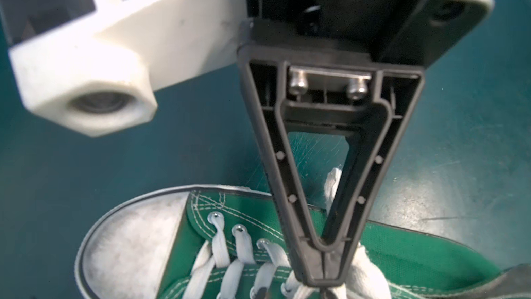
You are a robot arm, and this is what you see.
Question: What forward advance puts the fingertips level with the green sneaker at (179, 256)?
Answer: Approx. 3.0 cm.

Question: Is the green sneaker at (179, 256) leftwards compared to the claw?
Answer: yes

